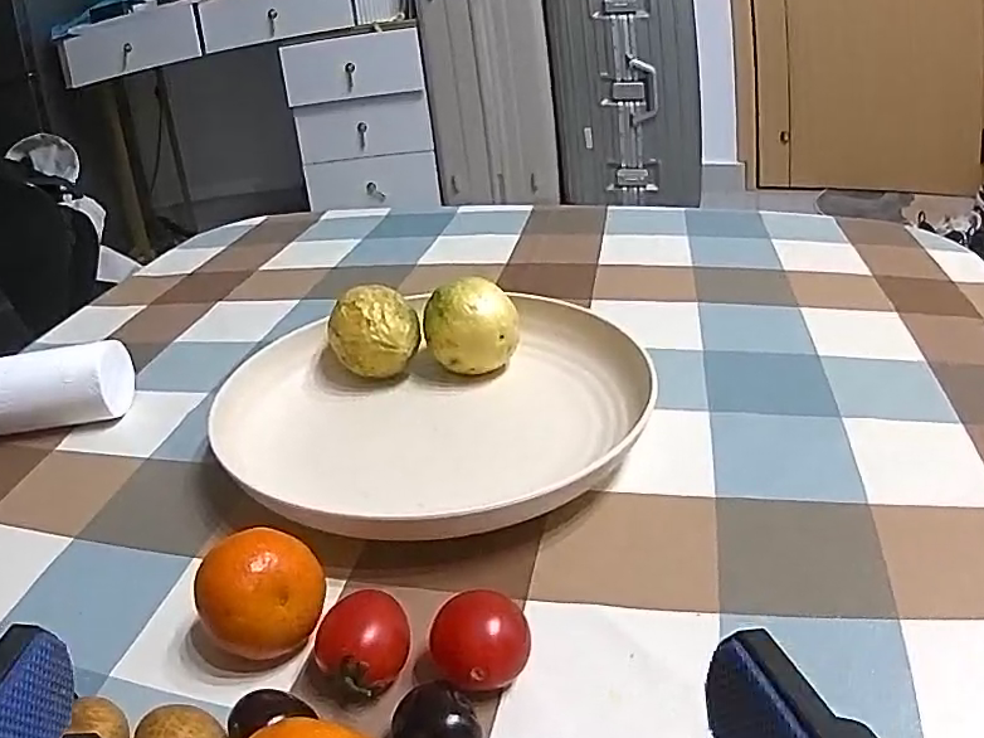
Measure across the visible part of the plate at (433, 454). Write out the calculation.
Physical size ≈ 20.8 cm
Edges: (213, 452), (653, 393)
Size in the image = √((653 - 213)² + (452 - 393)²) = 444 px
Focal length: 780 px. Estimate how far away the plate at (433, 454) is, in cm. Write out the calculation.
Depth = focal length · physical size / size in the image = 780 · 20.8 / 444 = 36.5 cm
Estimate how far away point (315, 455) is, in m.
0.37
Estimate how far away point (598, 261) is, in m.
0.57
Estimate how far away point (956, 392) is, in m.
0.35
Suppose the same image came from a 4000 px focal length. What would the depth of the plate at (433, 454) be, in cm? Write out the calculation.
Depth = focal length · physical size / size in the image = 4000 · 20.8 / 444 = 187.4 cm
